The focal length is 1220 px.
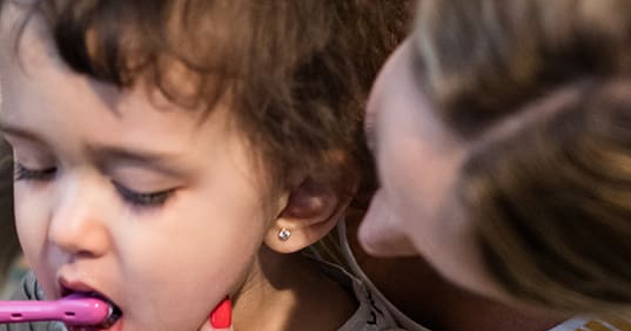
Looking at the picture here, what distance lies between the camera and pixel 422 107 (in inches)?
22.3

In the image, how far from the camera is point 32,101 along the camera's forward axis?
67 cm

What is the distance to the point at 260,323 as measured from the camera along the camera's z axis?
0.83 m

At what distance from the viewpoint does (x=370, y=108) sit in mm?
629

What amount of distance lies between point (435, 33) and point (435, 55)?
0.04 ft

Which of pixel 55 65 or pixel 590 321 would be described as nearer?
pixel 55 65

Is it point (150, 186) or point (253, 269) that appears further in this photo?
point (253, 269)

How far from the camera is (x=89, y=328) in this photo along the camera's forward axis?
716 millimetres

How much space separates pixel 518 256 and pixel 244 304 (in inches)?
11.5

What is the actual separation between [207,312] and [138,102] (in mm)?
148

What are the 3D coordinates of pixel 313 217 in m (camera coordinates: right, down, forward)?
(0.00, 0.03, 0.76)

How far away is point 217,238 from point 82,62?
13cm

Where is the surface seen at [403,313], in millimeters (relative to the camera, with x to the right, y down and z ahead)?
(65, 110, 902)

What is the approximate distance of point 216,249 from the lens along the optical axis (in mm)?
700

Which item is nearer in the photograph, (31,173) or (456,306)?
(31,173)

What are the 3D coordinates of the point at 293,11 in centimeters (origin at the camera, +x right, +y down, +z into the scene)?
(-1, -9, 69)

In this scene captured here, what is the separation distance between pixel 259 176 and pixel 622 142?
0.82ft

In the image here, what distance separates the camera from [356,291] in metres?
0.87

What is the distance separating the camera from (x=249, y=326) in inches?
32.5

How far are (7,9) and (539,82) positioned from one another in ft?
1.08

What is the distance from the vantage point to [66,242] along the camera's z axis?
67 cm
